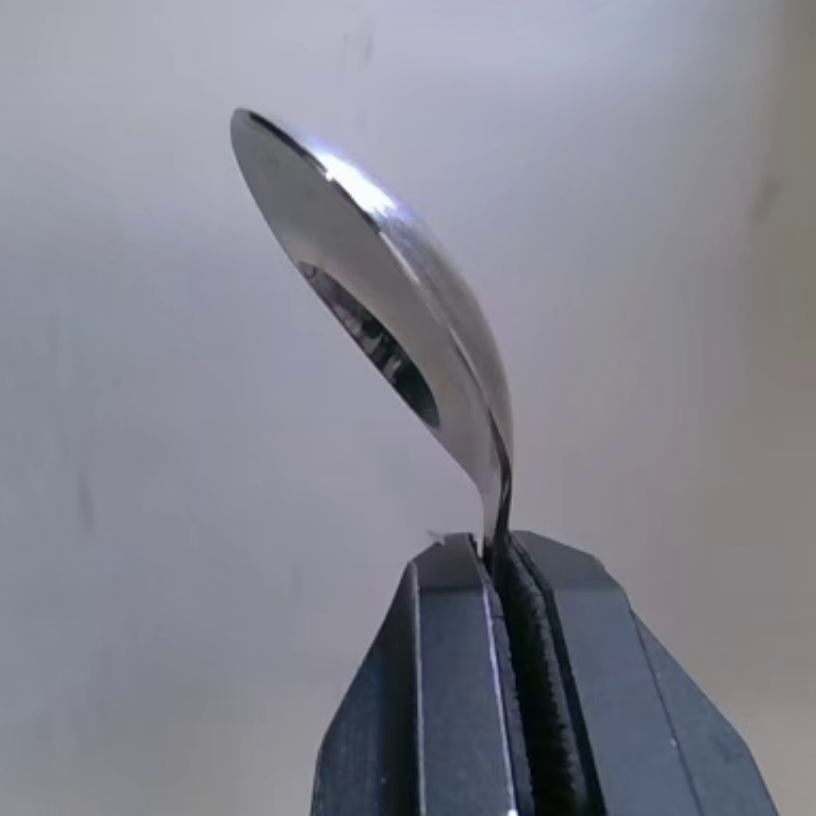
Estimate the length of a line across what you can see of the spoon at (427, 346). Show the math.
Physical span ≈ 4.4 cm
Endpoints: (280, 127), (510, 468)
Span in the image = √((510 − 280)² + (468 − 127)²) = 411 px
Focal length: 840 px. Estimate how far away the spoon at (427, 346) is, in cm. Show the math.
Distance = focal length × physical span / span in the image = 840 × 4.4 / 411 = 9.0 cm
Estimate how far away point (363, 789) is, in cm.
6.3
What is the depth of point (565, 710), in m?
0.066
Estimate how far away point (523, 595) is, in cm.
8.0
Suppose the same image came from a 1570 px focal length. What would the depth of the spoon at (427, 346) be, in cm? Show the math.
Distance = focal length × physical span / span in the image = 1570 × 4.4 / 411 = 16.8 cm
